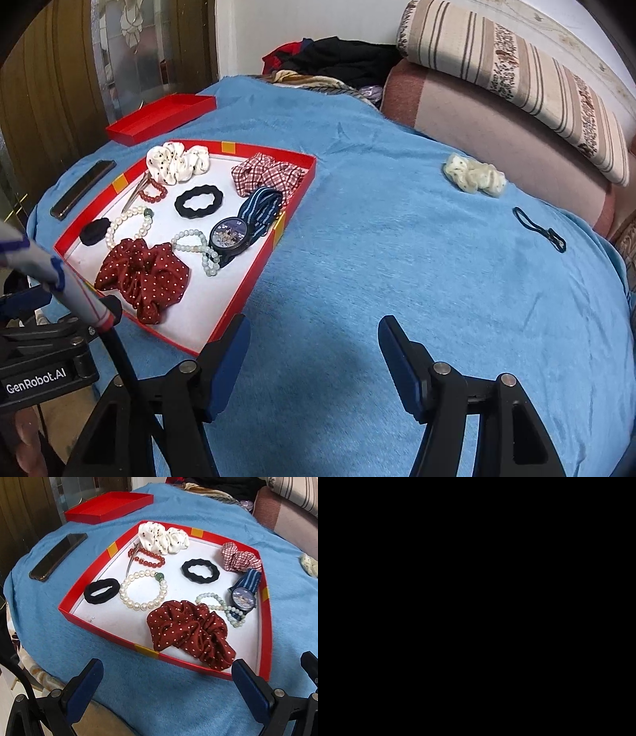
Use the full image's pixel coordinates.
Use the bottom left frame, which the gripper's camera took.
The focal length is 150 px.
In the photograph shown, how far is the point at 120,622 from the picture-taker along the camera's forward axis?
0.595ft

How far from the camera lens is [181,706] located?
0.431 feet

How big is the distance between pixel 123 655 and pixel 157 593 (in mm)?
92

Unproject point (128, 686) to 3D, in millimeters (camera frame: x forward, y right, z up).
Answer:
(145, -34, -85)

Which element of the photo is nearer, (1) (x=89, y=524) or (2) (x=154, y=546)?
(2) (x=154, y=546)

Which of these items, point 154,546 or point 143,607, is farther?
point 154,546

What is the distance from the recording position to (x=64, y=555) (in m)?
0.269

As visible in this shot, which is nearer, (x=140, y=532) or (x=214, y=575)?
(x=214, y=575)

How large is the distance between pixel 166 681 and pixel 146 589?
12.4 cm

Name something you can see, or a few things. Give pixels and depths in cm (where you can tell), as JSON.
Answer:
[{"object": "pearl bracelet", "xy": [142, 589]}, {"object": "dotted maroon scrunchie", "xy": [189, 634], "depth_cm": 13.7}, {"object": "red tray", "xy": [266, 638], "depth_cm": 15.4}]

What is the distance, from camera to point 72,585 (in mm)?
227

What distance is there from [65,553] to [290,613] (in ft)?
1.530

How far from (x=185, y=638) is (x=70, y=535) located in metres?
0.383

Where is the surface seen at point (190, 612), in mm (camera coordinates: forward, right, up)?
(159, 34, -6)

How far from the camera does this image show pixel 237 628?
0.586ft

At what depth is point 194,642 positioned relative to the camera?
13.4 cm

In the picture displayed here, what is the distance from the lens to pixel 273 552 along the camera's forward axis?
1.019 ft

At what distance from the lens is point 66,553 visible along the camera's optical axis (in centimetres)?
27.3
